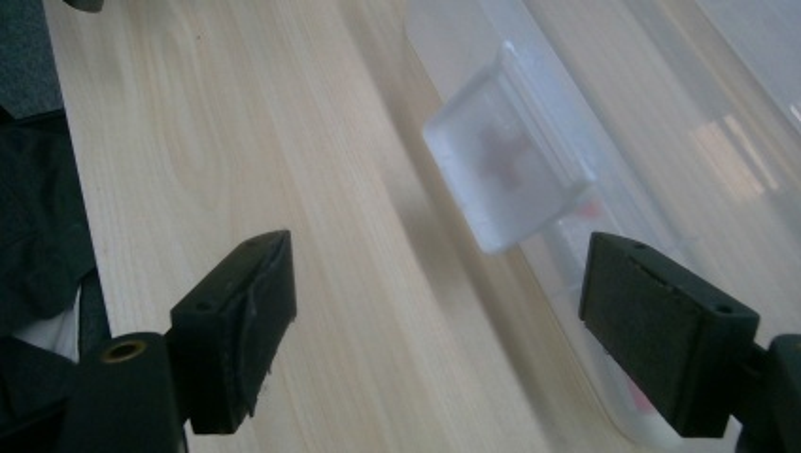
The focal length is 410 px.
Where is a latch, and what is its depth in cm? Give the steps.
Location: (507, 165)
Endpoints: (459, 88), (545, 226)
Size in pixels = sqrt((545 - 459)**2 + (226 - 88)**2) = 163 px
True size ~ 7.1 cm
Distance from the camera = focal length * true size / size in pixels = 410 * 7.1 / 163 = 17.9 cm
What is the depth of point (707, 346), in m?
0.066
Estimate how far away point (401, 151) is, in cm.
24.4
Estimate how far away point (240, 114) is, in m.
0.245
